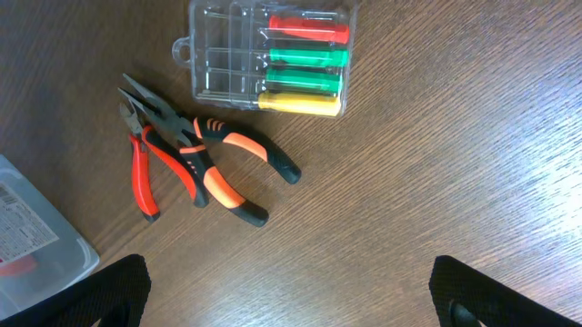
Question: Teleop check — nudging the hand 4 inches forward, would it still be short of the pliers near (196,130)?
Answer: Yes.

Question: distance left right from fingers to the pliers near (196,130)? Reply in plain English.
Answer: For the fingers to line up with the pliers near (196,130), the hand should shift 2.8 inches left.

